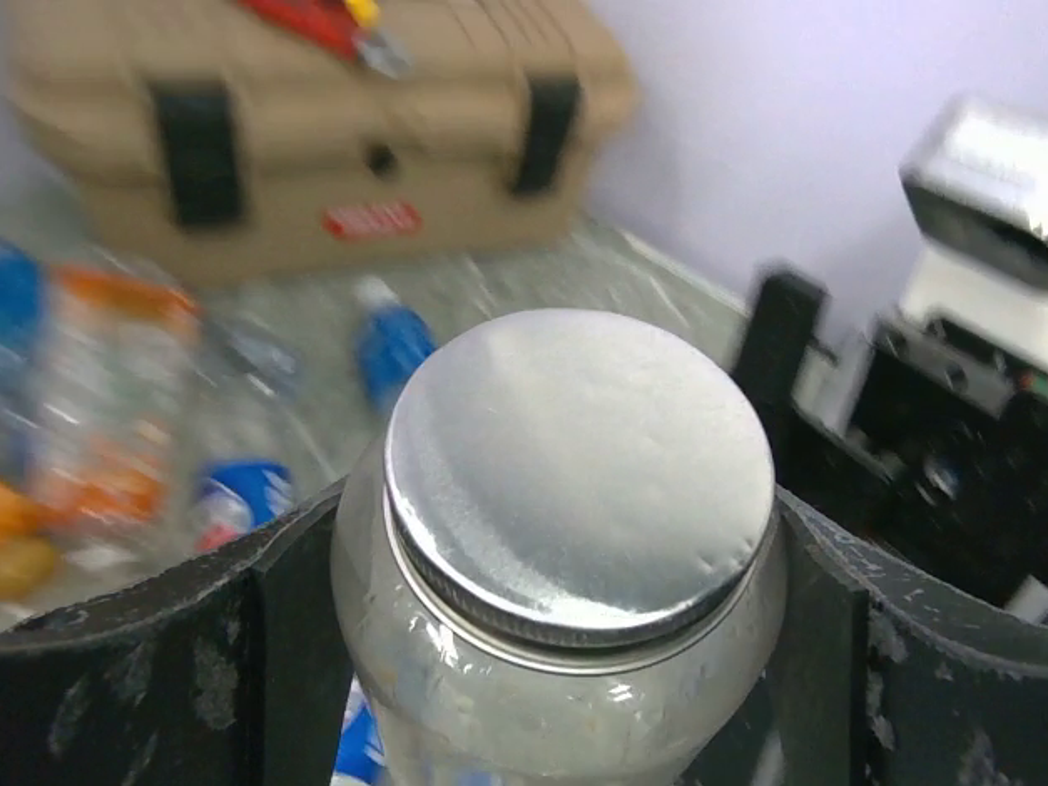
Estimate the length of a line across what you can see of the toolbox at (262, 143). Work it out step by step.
Real size ≈ 40.5 cm
Edge pixels: (32, 143), (602, 143)
Size in pixels = 602 - 32 = 570 px
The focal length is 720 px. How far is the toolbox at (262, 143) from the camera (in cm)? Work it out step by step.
Depth = focal length · real size / size in pixels = 720 · 40.5 / 570 = 51.2 cm
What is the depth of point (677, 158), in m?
0.770
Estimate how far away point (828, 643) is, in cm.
9.6
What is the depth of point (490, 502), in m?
0.094
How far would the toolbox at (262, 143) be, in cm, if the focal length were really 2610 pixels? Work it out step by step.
Depth = focal length · real size / size in pixels = 2610 · 40.5 / 570 = 185.4 cm
